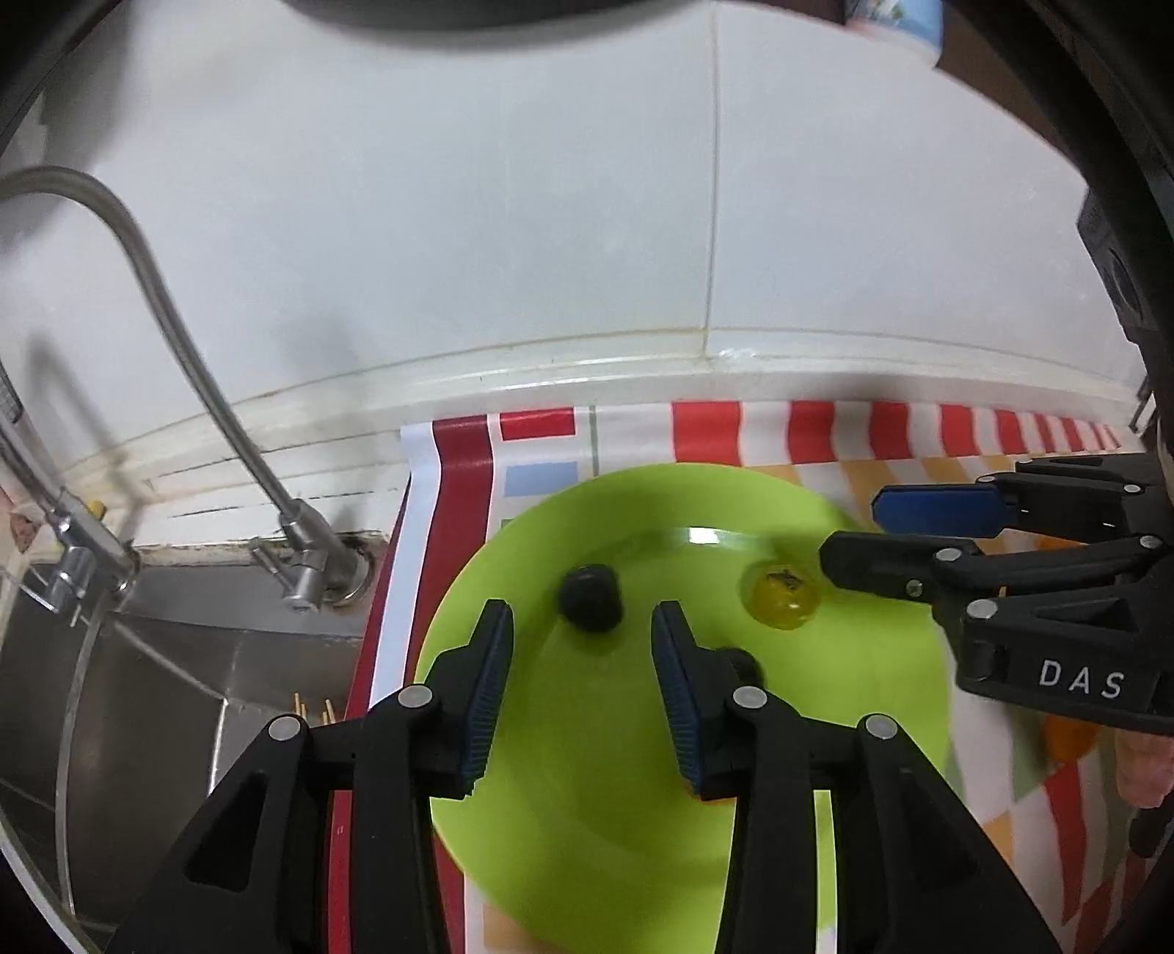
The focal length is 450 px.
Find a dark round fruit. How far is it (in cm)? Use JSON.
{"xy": [589, 599], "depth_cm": 17.3}
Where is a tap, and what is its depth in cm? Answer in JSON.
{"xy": [301, 580], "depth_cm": 18.6}
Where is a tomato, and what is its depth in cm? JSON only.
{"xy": [780, 604], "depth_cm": 16.0}
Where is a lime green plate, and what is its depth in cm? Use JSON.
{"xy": [588, 793], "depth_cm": 14.0}
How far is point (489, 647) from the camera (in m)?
0.098
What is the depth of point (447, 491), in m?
0.250
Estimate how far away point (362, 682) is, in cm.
17.9
